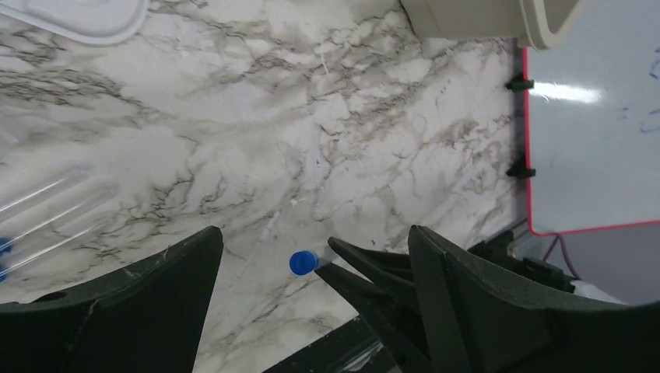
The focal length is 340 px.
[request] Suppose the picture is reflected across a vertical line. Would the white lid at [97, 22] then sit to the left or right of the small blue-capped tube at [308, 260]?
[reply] Right
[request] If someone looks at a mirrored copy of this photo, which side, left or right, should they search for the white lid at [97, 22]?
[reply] Right
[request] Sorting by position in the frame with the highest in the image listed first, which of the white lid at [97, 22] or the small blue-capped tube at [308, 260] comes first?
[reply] The white lid
